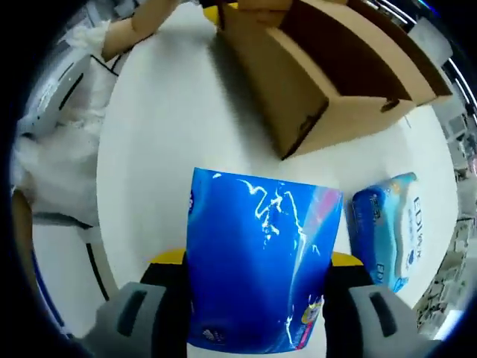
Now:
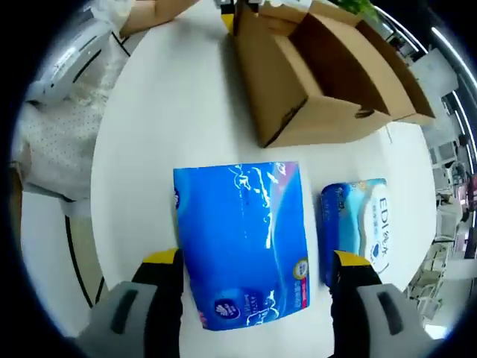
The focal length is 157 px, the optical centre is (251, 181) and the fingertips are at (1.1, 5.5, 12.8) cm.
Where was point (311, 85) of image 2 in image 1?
[324, 83]
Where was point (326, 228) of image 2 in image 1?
[360, 239]
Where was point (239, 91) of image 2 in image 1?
[241, 88]
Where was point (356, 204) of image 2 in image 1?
[392, 211]
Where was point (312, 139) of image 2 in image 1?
[337, 141]
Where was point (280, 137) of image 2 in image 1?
[300, 148]
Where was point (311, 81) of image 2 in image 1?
[322, 78]
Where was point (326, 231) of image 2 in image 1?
[361, 242]
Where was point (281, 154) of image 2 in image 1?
[302, 162]
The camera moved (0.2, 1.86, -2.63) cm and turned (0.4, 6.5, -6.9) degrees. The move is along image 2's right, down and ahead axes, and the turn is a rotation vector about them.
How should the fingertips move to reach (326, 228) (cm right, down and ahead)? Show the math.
In image 1: (360, 239)
Lens distortion: too large to triangulate
Estimated depth ≈ 15.9 cm
Right of the camera ≈ 8.6 cm
Down from the camera ≈ 5.4 cm
Offset = (right, down, depth) - fingertips = (8.6, 5.4, 15.9) - (1.1, 5.5, 12.8) = (7.5, -0.1, 3.1) cm
Between the fingers? no
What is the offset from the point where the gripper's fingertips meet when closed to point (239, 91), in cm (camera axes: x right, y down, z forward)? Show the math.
In image 1: (241, 88)
Lens distortion: too large to triangulate
Estimated depth ≈ 18.4 cm
Right of the camera ≈ -1.6 cm
Down from the camera ≈ -12.0 cm
Offset = (right, down, depth) - fingertips = (-1.6, -12.0, 18.4) - (1.1, 5.5, 12.8) = (-2.7, -17.5, 5.6) cm
Between the fingers? no
